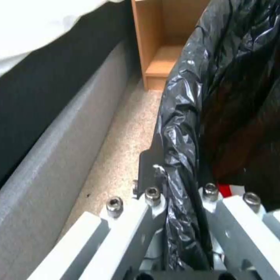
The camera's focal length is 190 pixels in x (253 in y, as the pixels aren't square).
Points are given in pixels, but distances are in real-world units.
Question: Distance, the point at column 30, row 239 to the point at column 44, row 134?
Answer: Just about 6.8 in.

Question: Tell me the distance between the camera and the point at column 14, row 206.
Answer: Depth: 14.0 in.

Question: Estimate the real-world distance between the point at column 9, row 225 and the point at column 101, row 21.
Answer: That's roughly 17.1 in.

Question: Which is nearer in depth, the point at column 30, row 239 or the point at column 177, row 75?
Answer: Pretty sure it's the point at column 177, row 75.

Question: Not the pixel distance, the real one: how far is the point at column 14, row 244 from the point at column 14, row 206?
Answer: Estimated: 2.4 in.

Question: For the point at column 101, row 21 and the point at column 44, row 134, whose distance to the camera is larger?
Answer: The point at column 101, row 21 sits farther back.

